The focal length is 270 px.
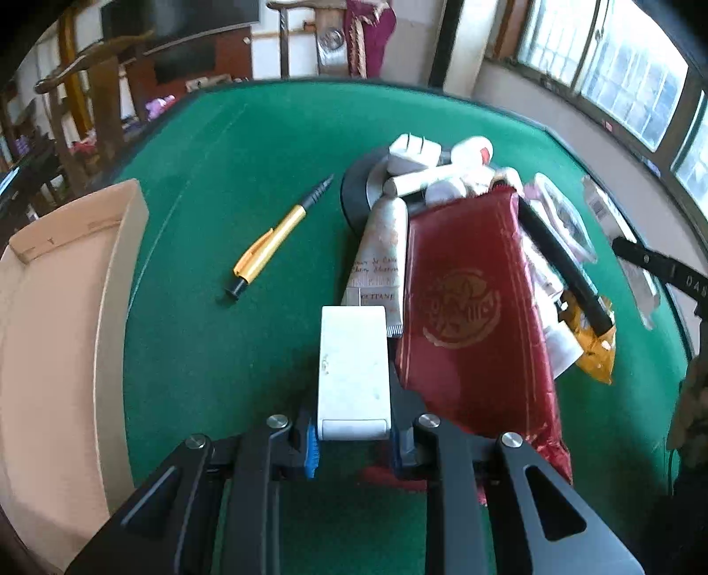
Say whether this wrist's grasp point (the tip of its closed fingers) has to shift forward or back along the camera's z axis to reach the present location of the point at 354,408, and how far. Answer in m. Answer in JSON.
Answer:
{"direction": "back", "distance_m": 0.049}

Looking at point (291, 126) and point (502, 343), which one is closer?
point (502, 343)

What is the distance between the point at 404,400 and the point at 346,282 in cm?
9.1

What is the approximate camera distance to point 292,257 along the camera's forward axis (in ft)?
0.560

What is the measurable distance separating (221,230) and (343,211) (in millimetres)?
92

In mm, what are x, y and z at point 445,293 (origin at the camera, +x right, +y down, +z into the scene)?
(45, -2, 127)

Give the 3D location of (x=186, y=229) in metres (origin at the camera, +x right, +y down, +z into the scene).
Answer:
(-0.129, -0.053, 0.177)

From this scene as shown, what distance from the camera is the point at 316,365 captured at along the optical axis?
13.4 cm

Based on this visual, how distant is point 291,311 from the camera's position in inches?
5.91

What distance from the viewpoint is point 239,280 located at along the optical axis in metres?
0.151

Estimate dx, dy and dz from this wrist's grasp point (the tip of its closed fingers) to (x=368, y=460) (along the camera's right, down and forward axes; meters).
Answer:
(0.007, 0.041, -0.019)

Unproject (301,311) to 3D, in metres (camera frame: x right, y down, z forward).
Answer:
(-0.029, 0.007, 0.151)

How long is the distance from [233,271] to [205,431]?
0.307 feet

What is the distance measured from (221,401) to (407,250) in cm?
13.3

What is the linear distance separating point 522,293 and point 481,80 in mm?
2075

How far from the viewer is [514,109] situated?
1134 millimetres

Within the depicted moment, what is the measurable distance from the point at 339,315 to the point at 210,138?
0.313m

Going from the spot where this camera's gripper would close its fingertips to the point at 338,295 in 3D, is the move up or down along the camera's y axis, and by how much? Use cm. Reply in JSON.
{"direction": "up", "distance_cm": 3.7}

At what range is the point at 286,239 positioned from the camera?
178 mm

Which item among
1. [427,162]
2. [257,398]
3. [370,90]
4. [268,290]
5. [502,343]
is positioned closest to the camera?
[502,343]

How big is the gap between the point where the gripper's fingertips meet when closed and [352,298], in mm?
36

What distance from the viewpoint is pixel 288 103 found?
0.336 metres

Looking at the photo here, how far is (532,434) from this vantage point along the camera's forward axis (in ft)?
0.243

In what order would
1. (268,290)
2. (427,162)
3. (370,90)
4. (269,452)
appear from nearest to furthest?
(269,452)
(268,290)
(427,162)
(370,90)

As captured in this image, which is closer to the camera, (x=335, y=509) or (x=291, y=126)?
(x=335, y=509)

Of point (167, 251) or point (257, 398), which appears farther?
point (167, 251)

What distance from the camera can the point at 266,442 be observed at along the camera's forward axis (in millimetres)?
66
